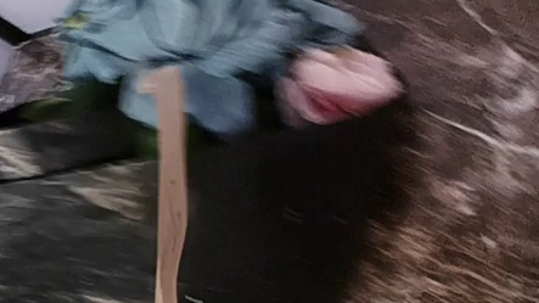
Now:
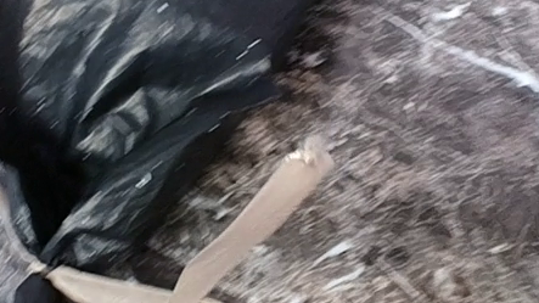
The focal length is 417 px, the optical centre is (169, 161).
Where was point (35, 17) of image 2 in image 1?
moved
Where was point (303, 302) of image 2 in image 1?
out of view
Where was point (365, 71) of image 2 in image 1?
[433, 204]
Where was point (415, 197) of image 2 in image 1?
out of view
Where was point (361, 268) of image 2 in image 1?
out of view
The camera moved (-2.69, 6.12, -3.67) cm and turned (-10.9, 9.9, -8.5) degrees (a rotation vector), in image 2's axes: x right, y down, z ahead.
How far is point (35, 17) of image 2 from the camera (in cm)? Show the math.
In image 1: it moved, so can't triangulate
Depth by eye ≈ 23.1 cm
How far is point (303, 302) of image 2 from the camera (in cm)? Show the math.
In image 1: out of view, so can't triangulate
Depth by eye ≈ 22.2 cm
